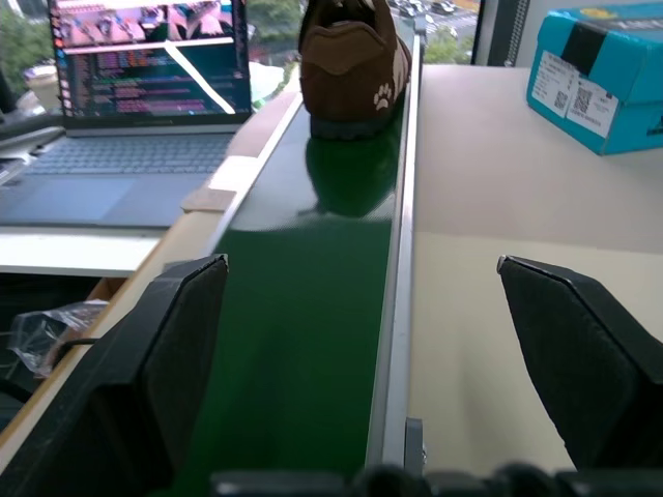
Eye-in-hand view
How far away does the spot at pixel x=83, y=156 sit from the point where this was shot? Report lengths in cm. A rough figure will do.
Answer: Roughly 61 cm.
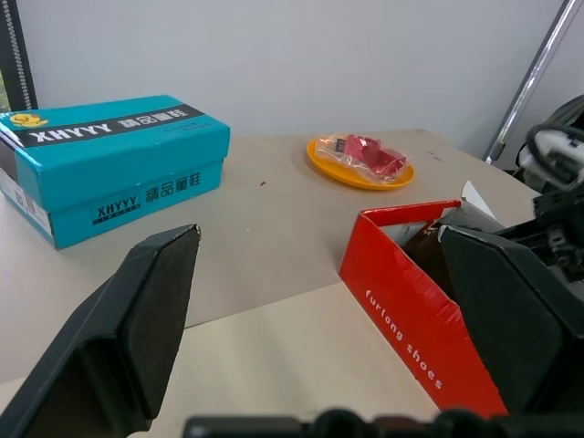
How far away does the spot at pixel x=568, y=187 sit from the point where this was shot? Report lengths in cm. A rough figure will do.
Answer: Roughly 21 cm.
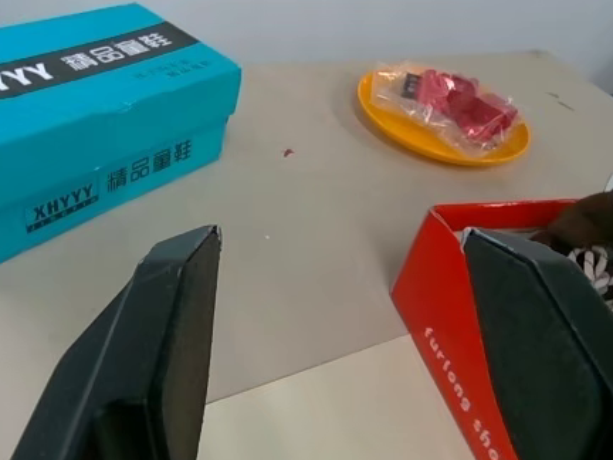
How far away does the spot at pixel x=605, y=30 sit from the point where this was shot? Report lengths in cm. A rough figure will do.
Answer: Roughly 87 cm.
